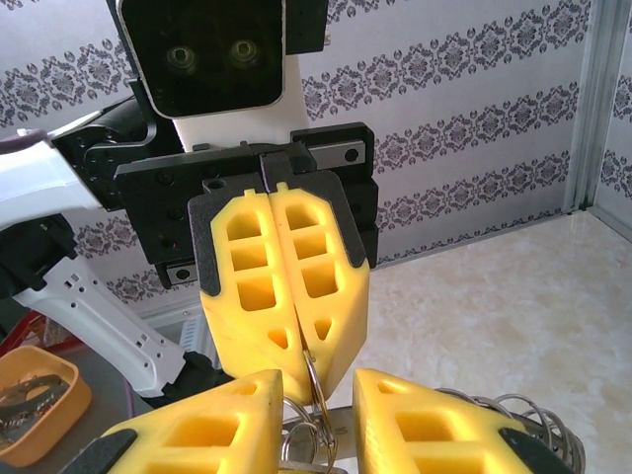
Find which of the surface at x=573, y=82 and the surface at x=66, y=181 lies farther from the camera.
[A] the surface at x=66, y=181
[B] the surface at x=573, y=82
[B] the surface at x=573, y=82
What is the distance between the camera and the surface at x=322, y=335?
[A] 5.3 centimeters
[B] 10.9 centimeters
[B] 10.9 centimeters
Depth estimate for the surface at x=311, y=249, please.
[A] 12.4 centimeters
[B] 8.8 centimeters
[A] 12.4 centimeters
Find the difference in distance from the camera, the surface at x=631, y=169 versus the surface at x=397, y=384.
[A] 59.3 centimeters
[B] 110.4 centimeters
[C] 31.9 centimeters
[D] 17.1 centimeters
[A] 59.3 centimeters
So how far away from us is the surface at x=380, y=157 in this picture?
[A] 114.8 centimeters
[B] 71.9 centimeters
[B] 71.9 centimeters
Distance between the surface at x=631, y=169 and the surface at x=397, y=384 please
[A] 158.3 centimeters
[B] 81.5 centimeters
[B] 81.5 centimeters
